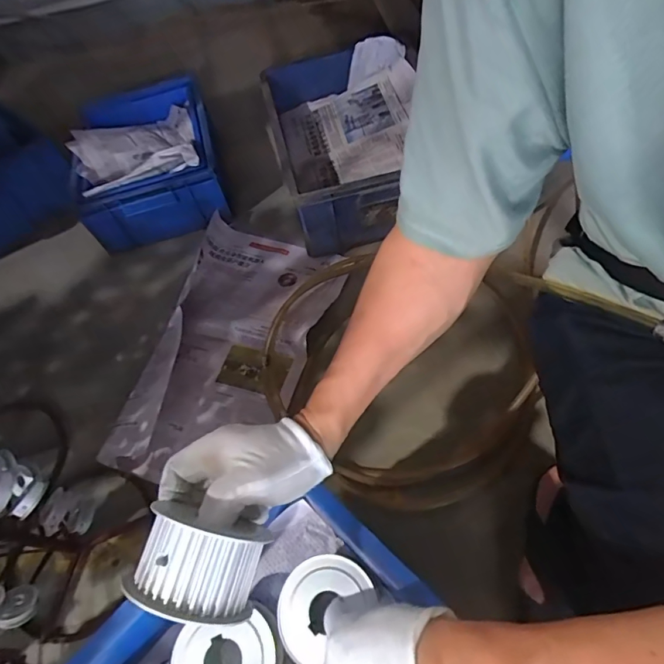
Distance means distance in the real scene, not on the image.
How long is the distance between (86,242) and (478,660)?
38.39 inches

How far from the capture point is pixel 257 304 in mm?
838

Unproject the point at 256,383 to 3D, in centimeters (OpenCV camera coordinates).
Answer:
(-13.1, 8.8, 76.4)

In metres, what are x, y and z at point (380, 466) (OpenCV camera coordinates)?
(0.073, 0.203, 0.668)

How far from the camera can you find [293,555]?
43.8cm

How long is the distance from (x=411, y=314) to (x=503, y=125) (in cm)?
16.0

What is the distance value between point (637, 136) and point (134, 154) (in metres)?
0.97

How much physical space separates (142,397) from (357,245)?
0.49m

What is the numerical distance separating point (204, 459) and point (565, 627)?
9.50 inches

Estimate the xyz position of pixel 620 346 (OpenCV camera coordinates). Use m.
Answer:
(0.225, 0.011, 0.344)

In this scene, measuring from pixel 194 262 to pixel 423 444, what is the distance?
0.57 meters

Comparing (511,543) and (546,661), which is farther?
(511,543)

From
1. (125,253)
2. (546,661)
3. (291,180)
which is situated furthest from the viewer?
(125,253)

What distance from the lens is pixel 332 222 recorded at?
2.729 ft

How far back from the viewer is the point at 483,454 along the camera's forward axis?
0.65 meters

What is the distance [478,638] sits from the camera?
24.7cm

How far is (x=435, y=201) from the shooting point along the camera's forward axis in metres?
0.32

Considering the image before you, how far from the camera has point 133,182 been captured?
0.85 meters

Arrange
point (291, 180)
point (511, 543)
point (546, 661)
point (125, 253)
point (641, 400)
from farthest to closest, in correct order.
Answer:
point (125, 253) > point (291, 180) > point (511, 543) > point (641, 400) > point (546, 661)

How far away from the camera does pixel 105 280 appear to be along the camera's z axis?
88.0 centimetres

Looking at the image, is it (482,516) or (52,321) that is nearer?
(482,516)

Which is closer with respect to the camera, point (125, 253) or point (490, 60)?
point (490, 60)

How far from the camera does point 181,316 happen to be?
2.597ft
